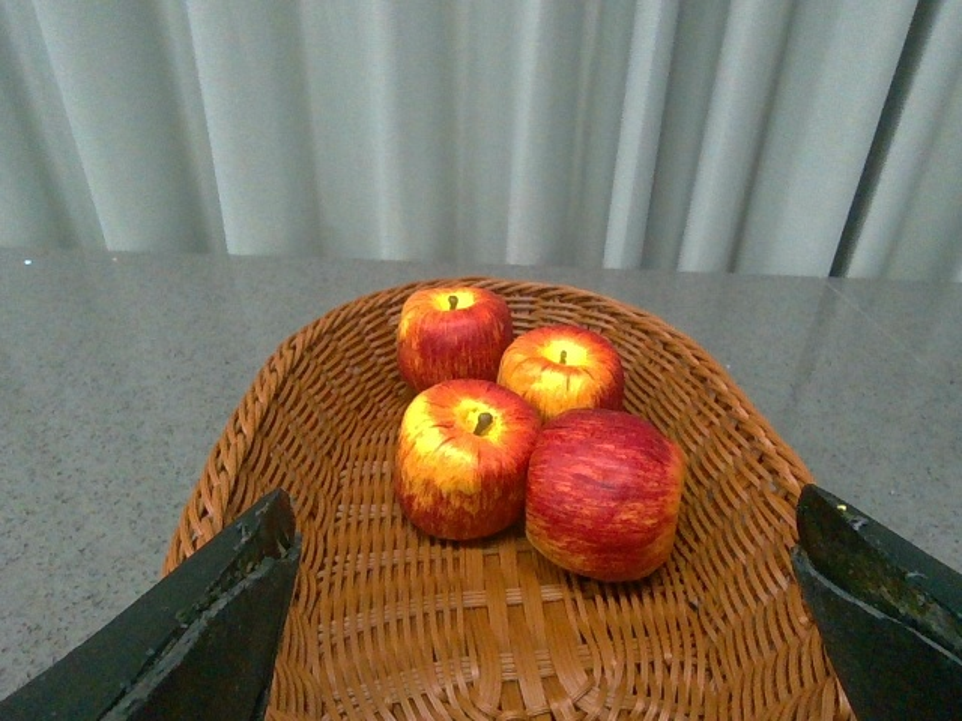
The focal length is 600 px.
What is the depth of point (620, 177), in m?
0.59
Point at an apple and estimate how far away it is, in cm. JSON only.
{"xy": [606, 476], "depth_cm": 22.6}
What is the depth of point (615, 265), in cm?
63.9
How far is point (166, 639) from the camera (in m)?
0.07
